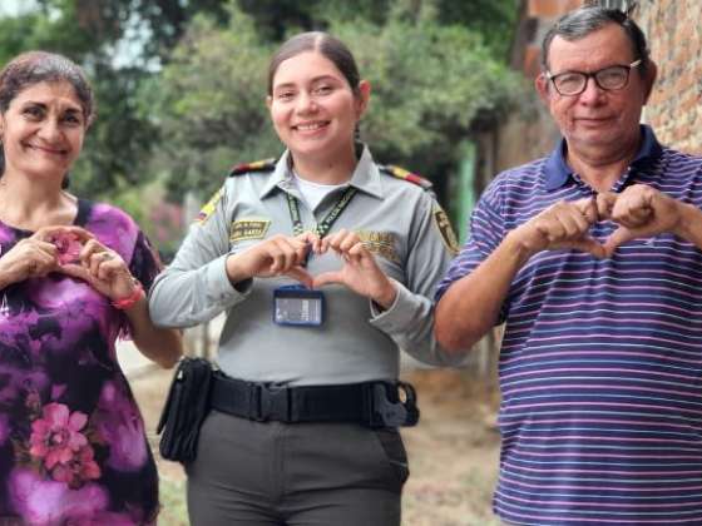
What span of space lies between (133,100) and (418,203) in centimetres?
955

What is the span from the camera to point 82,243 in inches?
101

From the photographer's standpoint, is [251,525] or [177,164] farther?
[177,164]

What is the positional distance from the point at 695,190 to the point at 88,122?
59.5 inches

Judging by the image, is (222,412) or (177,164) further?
(177,164)

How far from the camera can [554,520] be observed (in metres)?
2.18

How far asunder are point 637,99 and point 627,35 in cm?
14

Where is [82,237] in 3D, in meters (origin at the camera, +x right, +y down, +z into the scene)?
(-0.65, -0.06, 2.56)

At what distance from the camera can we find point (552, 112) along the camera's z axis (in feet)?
7.69

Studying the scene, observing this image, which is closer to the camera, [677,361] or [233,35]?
[677,361]

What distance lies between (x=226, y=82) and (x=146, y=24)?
14.0 feet

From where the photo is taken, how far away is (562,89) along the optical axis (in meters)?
2.28

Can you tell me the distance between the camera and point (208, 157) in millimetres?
8480

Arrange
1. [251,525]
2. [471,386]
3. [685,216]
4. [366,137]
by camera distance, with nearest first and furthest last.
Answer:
1. [685,216]
2. [251,525]
3. [366,137]
4. [471,386]

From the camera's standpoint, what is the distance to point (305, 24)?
35.4ft

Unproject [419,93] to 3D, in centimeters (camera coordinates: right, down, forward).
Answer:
(53, -132, 828)

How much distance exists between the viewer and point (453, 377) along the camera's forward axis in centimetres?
1129

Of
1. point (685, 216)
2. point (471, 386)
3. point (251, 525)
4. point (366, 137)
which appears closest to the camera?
point (685, 216)

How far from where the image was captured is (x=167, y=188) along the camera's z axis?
34.0 feet

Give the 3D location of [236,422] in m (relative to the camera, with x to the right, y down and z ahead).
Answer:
(-0.27, 0.38, 2.54)

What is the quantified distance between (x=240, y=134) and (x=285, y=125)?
19.1ft

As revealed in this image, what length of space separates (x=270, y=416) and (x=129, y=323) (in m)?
0.48

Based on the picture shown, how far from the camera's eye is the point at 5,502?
248 centimetres
